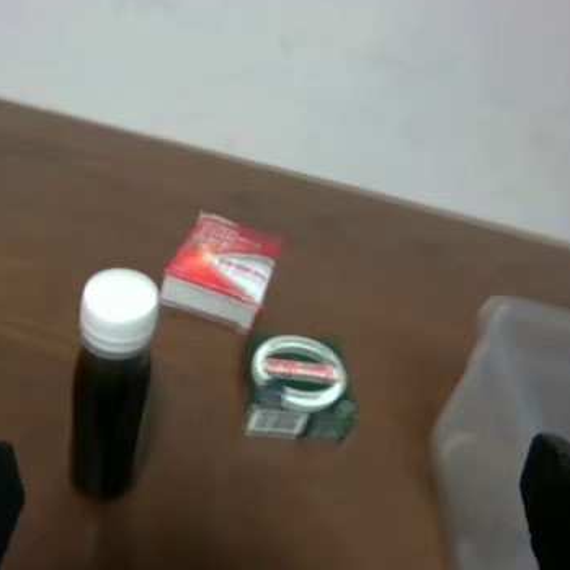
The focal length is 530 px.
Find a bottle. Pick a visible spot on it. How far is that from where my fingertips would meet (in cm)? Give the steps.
Where the fingertips would meet: pixel (253, 465), depth: about 9.5 cm
Bottle: pixel (118, 298), depth: about 20.6 cm
Forward = object depth - fingertip depth = 20.6 - 9.5 = 11.1 cm
Right of the fingertips: about -5.4 cm
Down from the fingertips: about -2.6 cm
Total distance = sqrt(forward^2 + right^2 + down^2) = sqrt(11.1^2 + (-5.4)^2 + (-2.6)^2) = 12.6 cm
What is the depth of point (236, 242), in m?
0.398
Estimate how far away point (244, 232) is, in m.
0.412
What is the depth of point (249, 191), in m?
0.554
